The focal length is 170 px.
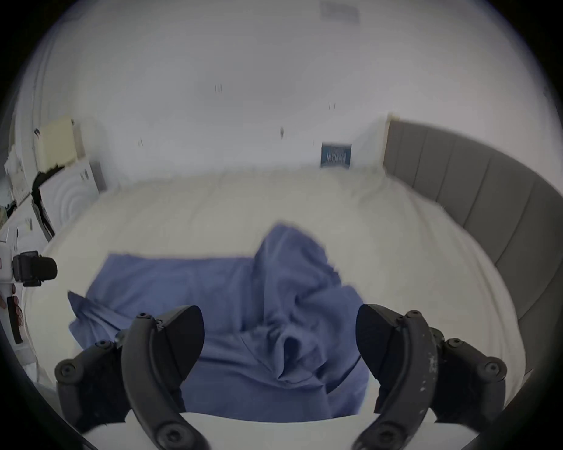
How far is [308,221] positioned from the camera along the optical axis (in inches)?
17.08

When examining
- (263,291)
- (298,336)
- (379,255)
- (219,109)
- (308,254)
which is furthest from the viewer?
(219,109)

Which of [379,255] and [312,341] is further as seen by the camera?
[379,255]

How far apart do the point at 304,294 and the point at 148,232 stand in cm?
47.5

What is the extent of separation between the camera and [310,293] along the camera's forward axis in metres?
0.25

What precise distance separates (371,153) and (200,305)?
110.5cm

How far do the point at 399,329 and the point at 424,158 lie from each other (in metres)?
0.73

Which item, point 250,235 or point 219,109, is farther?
point 219,109

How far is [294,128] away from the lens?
857 millimetres

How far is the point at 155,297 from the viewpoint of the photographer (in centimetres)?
25.2

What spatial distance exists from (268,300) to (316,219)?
0.27m

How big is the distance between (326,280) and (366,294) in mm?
78

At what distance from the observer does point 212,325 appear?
8.59 inches

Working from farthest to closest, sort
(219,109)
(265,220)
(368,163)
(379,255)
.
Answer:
(368,163)
(219,109)
(265,220)
(379,255)

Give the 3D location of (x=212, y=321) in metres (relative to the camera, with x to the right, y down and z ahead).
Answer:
(-0.105, 0.146, 0.223)

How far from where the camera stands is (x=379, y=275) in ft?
0.94

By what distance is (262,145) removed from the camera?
91.1 centimetres

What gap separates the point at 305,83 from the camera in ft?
2.32

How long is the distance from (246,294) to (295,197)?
14.68 inches

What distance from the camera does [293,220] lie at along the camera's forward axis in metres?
0.44

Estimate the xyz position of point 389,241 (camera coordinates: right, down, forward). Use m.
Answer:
(0.253, 0.038, 0.354)

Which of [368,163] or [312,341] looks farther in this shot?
[368,163]

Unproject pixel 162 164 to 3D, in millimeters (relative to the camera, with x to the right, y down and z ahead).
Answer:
(-809, -413, 956)
